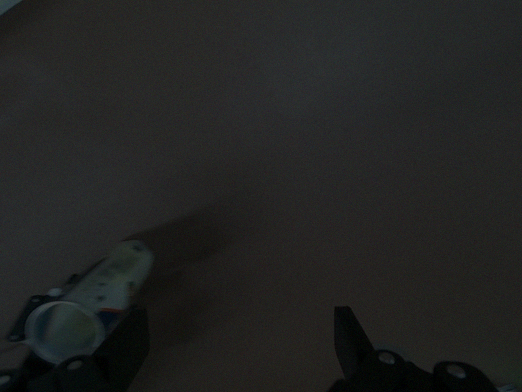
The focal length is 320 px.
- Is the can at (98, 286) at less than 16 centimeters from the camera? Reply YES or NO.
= NO
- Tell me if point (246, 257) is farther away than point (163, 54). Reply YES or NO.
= YES
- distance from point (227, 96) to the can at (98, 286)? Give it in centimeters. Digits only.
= 31.9
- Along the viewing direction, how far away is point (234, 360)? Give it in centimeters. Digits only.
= 59.3
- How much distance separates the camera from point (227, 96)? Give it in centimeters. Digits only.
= 48.8
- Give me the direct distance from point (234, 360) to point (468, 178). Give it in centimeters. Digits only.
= 53.2
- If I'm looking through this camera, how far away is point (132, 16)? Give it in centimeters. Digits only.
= 45.9
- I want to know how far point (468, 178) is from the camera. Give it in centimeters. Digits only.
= 53.2
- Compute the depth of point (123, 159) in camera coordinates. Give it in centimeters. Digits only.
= 50.2
